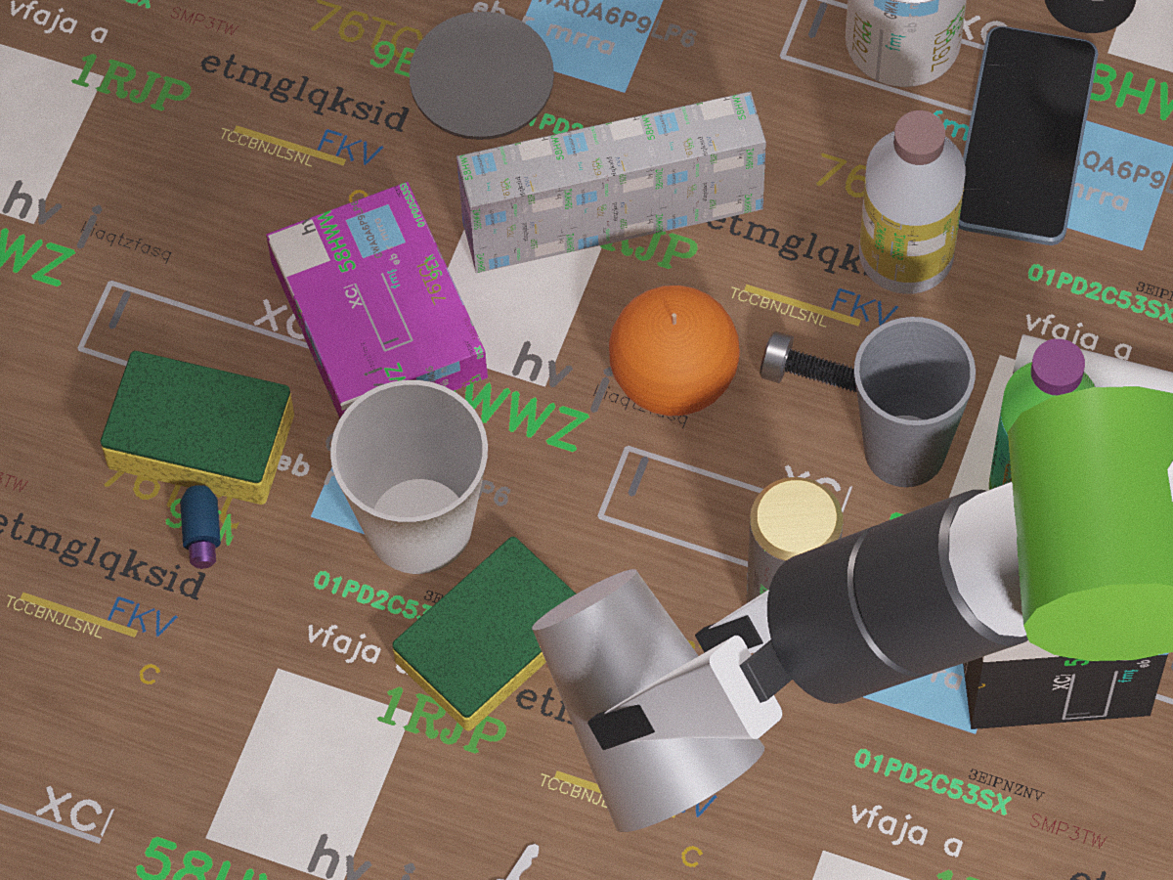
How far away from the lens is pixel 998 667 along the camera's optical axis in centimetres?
233.8

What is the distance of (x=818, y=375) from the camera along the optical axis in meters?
2.505

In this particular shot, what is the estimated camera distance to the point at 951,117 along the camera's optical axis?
2.603 m

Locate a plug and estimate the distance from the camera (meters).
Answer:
(200, 525), 2.465 meters

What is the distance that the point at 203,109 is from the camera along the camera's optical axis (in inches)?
102.97

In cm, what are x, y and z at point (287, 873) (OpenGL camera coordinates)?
(-17.4, -25.3, -239.3)

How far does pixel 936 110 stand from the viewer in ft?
8.548

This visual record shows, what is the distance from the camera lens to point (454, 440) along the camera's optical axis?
96.23 inches

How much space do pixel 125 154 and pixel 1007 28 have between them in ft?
1.860

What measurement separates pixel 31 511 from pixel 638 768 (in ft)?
1.984

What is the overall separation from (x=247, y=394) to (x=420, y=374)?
105mm

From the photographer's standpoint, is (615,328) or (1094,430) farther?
(615,328)

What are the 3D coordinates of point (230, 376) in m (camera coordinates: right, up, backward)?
(-0.216, 0.038, -2.491)

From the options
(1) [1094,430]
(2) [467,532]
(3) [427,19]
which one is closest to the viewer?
(1) [1094,430]

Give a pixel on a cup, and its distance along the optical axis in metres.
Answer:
(613, 667), 2.023 metres

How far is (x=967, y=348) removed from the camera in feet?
7.909

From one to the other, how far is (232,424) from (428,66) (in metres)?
0.293

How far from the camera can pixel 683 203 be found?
2.544m

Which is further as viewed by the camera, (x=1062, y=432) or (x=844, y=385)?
(x=844, y=385)
